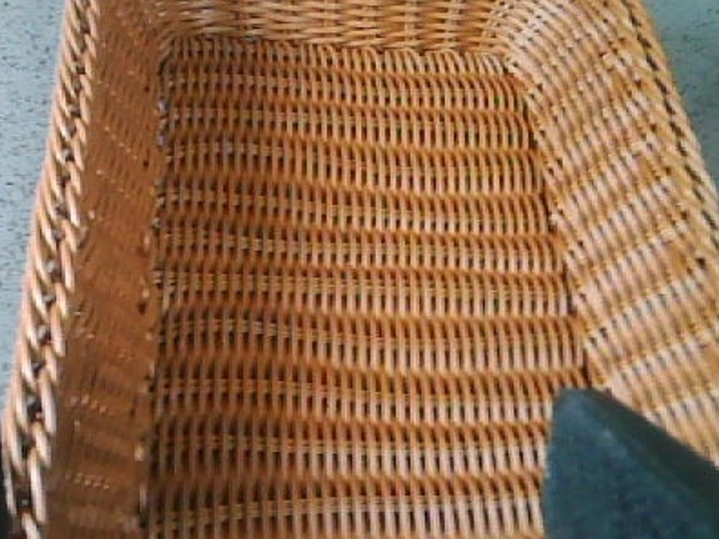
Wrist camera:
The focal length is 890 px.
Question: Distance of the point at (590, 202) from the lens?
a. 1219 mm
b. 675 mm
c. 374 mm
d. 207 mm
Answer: c.

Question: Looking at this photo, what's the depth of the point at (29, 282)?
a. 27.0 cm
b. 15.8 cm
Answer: a.

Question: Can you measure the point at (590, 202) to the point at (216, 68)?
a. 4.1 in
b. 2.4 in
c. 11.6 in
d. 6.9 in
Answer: d.

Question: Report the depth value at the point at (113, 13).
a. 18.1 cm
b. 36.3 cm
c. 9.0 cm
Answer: b.

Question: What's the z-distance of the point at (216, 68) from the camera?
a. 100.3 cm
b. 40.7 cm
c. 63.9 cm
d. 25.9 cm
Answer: b.

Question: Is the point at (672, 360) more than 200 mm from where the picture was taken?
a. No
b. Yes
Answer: b.

